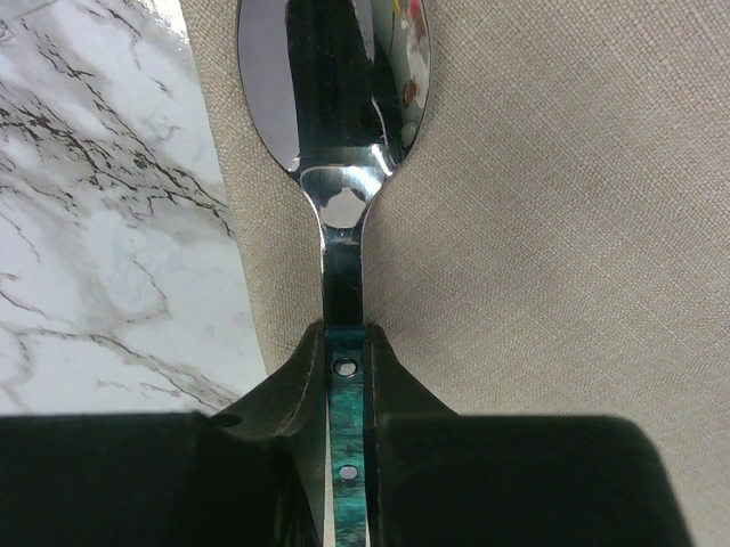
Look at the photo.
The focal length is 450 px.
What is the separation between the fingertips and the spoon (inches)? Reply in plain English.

The distance separating the spoon from the fingertips is 3.2 in.

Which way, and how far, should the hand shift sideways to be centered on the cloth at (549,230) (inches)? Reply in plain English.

Measured sideways from the fingers, the position of the cloth at (549,230) is 2.2 in to the right.

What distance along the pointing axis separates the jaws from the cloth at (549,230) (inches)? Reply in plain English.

The approach-axis offset between the TCP and the cloth at (549,230) is 0.3 in.

